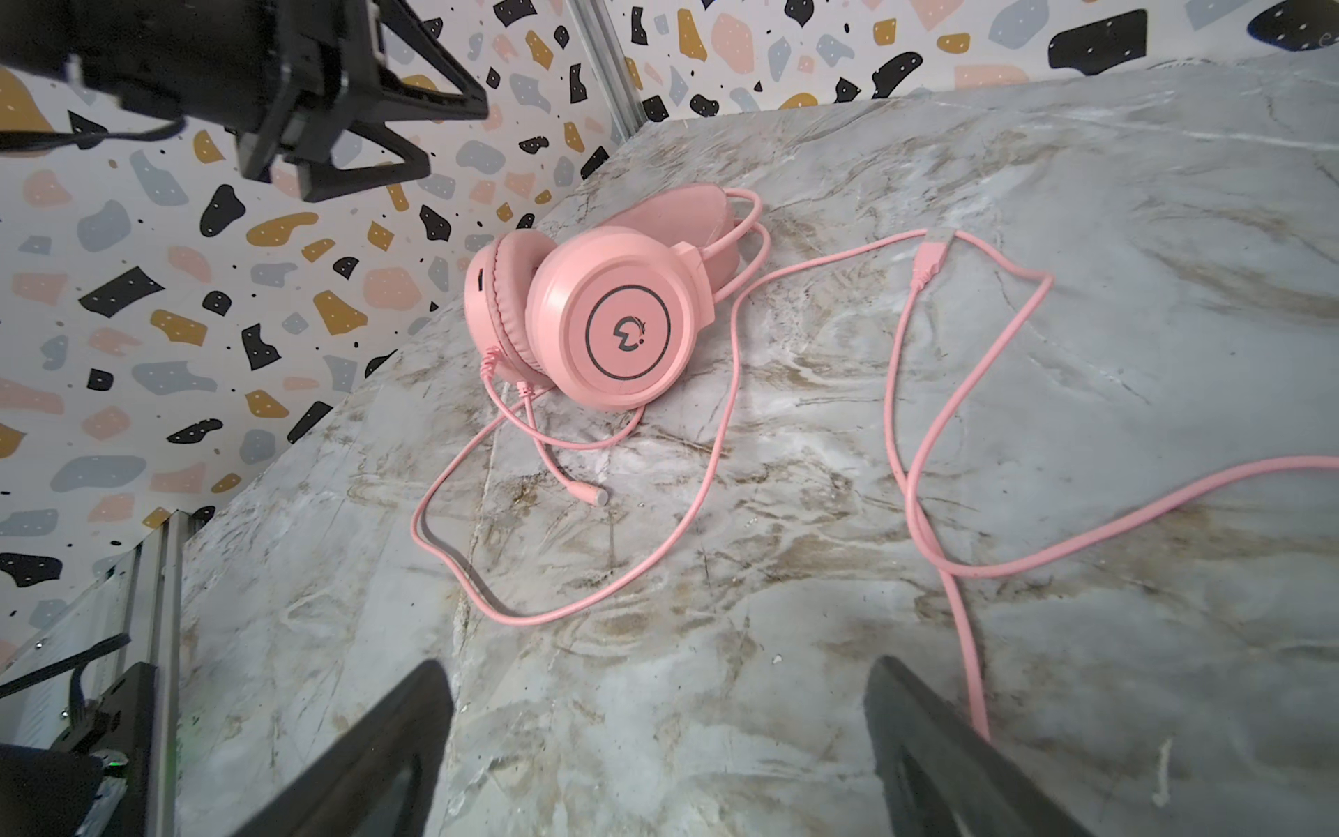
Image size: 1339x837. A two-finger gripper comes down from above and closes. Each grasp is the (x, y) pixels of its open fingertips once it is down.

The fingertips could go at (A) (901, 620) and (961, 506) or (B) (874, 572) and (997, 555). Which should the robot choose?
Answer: B

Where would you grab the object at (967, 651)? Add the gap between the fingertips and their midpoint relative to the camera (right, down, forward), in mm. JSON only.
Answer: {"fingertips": [[889, 572], [983, 561]], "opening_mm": 33, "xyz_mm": [107, 56, 183]}

